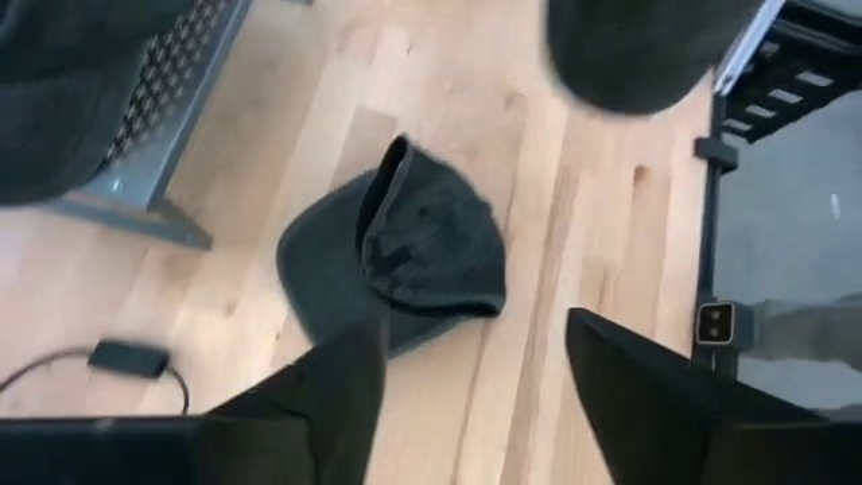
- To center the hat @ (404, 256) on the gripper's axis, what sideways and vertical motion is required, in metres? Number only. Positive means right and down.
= [-0.041, 0.101]
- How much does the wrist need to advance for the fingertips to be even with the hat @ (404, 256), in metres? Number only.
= 0.307
